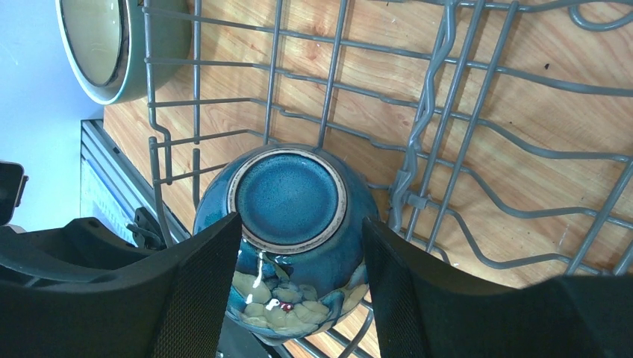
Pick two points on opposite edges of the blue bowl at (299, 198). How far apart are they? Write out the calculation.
Physical size ≈ 10.9 cm
Edge pixels: (256, 148), (329, 327)
Size in the image = √((329 - 256)² + (327 - 148)²) = 193 px
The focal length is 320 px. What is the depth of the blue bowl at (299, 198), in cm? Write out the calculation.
Distance from the camera = focal length · physical size / size in the image = 320 · 10.9 / 193 = 18.1 cm
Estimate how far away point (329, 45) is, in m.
0.23
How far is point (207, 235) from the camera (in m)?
0.11
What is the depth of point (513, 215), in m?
0.18
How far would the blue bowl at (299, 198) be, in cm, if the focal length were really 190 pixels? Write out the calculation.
Distance from the camera = focal length · physical size / size in the image = 190 · 10.9 / 193 = 10.7 cm
